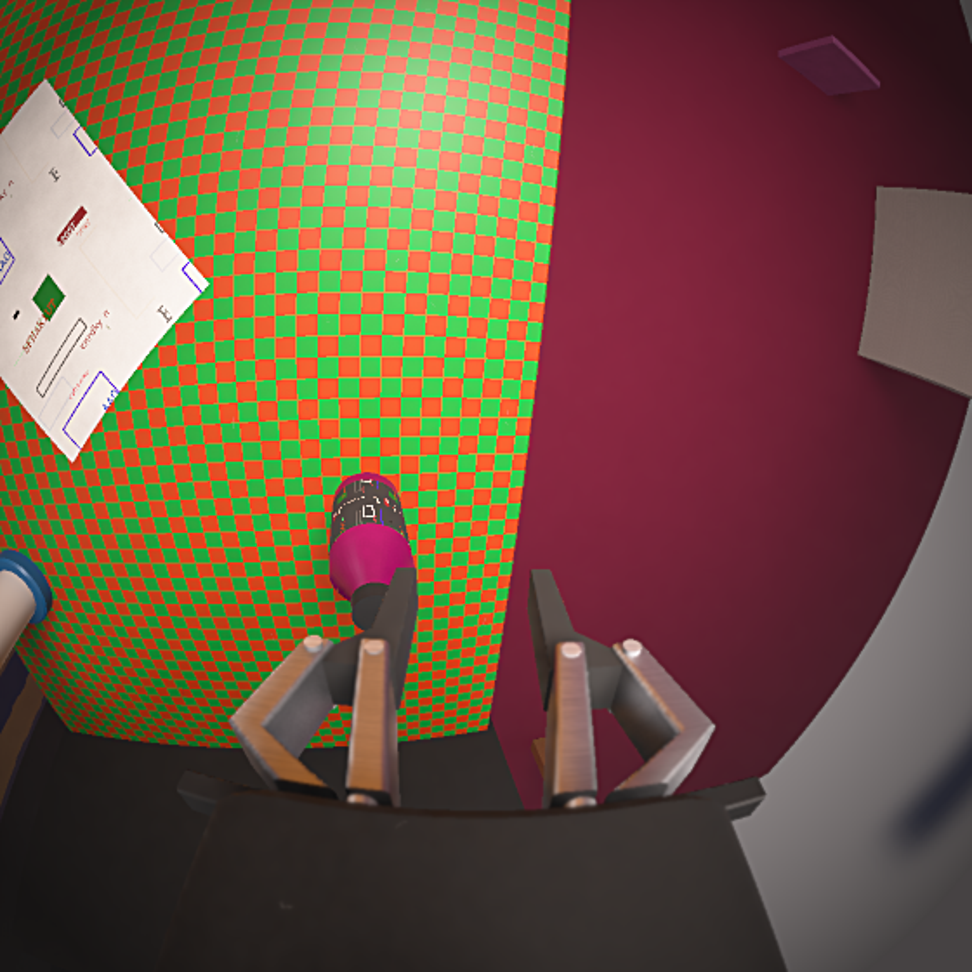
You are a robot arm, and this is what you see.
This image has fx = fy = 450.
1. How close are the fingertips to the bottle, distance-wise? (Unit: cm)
roughly 15.5 centimeters
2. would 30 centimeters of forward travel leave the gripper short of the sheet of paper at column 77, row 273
no
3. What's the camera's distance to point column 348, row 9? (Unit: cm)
roughly 19.4 centimeters
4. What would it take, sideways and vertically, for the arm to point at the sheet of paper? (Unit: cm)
left 32.0 centimeters; up 15.9 centimeters
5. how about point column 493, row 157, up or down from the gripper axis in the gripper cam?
up
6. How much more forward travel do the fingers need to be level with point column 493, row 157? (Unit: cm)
roughly 23.8 centimeters
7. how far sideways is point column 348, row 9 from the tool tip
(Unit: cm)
left 10.0 centimeters
